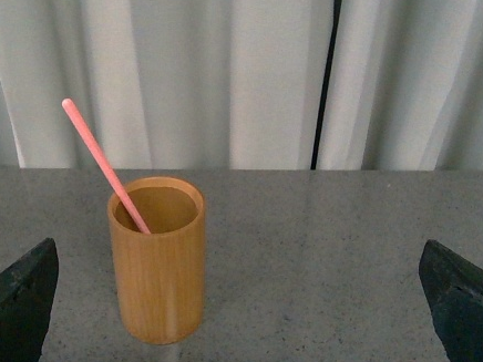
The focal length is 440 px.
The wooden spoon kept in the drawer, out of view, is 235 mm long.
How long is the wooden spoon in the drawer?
235 mm

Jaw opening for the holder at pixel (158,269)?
2.9 in

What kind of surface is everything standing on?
a dark grey speckled surface

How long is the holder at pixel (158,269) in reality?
5.7 in

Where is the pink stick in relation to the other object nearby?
The pink stick is leaning inside the brownish-orange cup.

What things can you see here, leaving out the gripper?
a cup, a stick, a curtain and a dark cord

